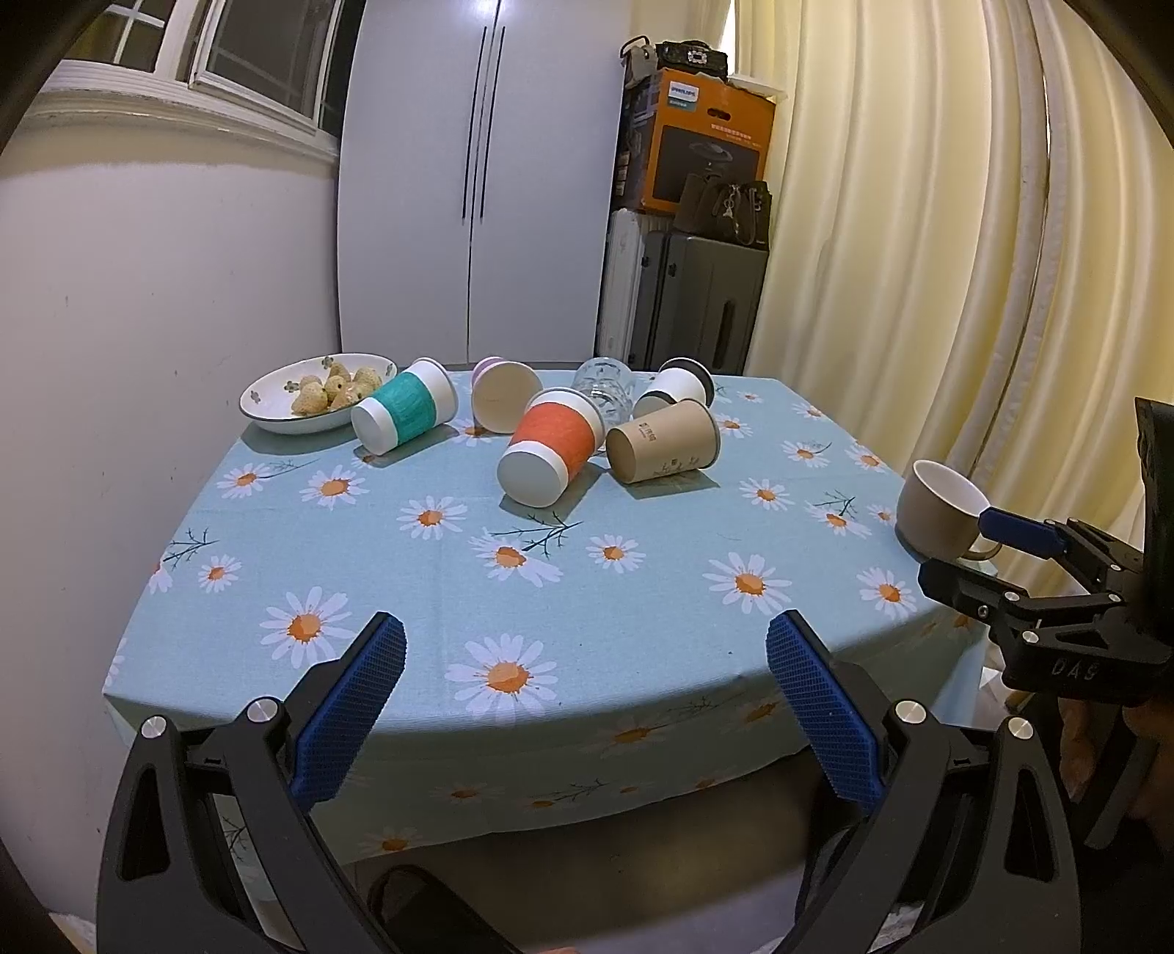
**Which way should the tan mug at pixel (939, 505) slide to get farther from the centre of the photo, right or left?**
right

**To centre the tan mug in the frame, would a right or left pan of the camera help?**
right

